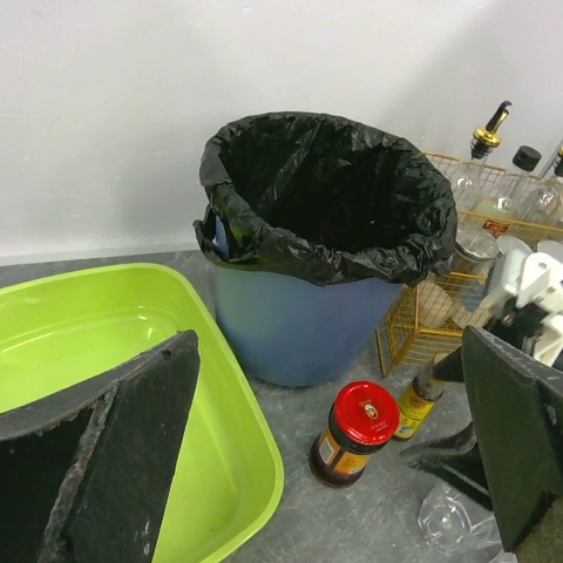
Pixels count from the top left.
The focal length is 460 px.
Please work out how wide the red-lidded jar at <364, 416> is. Answer in a sentence.
It's about 5.5 centimeters across.
Report the depth value at the green basin at <32, 339>. Answer in a sentence.
I'd estimate 54.4 centimeters.
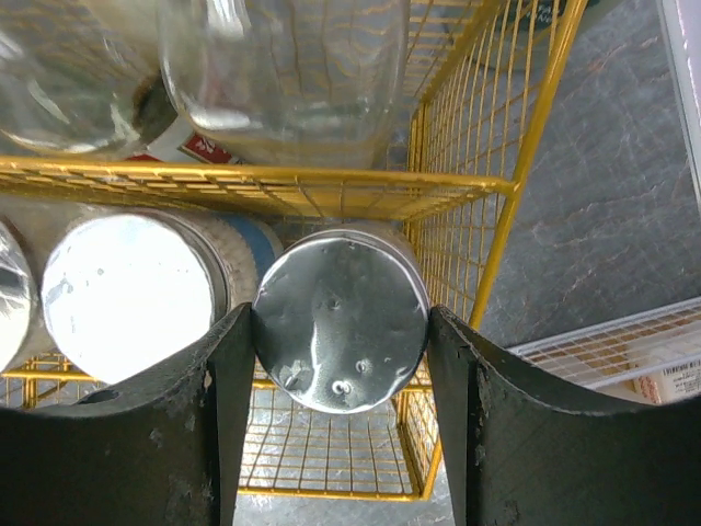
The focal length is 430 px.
Please work out how wide the silver-lidded jar at <342, 304> is. Answer in a sentence.
It's about 5.5 centimeters across.
Report the depth value at the silver-lidded jar at <342, 304>. Answer in a sentence.
I'd estimate 12.9 centimeters.
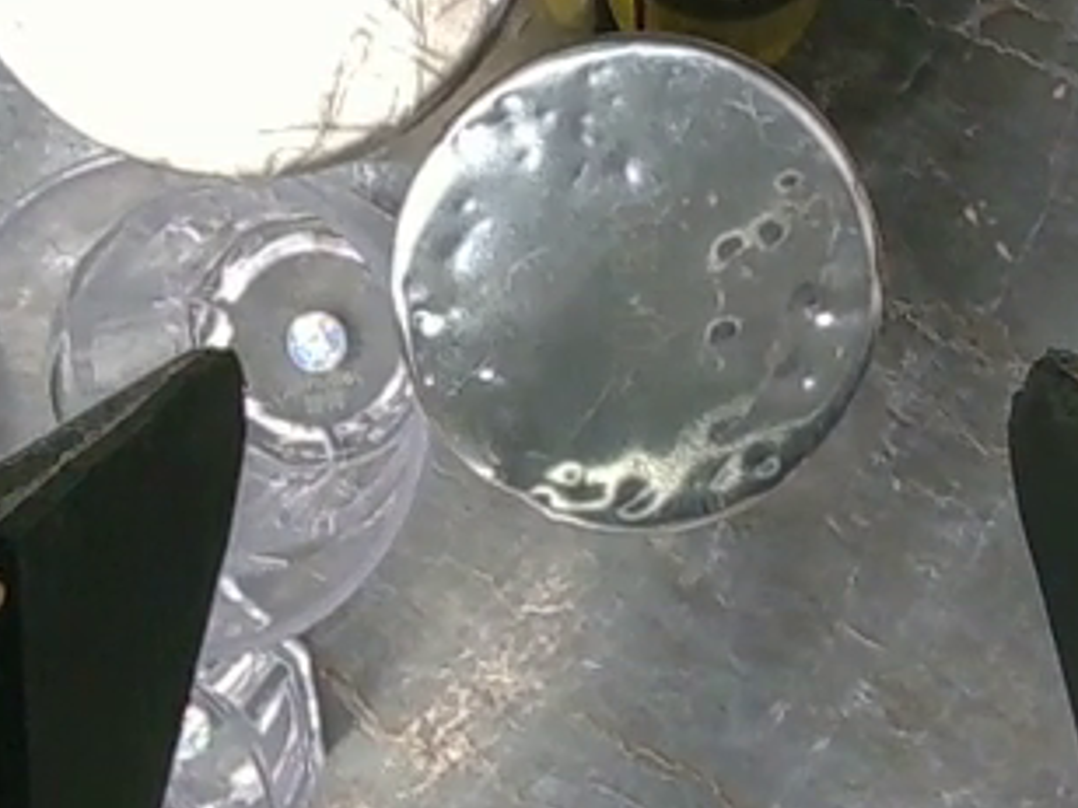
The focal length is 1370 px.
Report the depth value at the silver-lidded jar at <635, 281>. Answer in a sentence.
I'd estimate 15.4 centimeters.
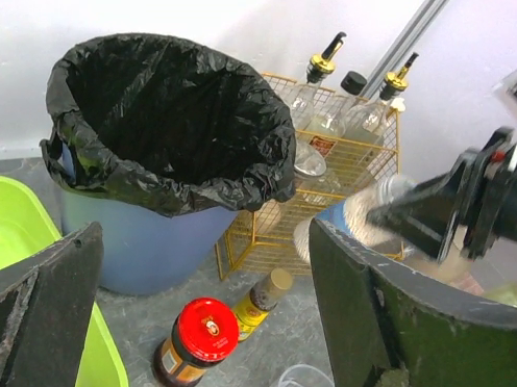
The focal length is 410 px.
Report the depth value at the red-lidded jar at <202, 339>. Answer in a sentence.
I'd estimate 41.2 centimeters.
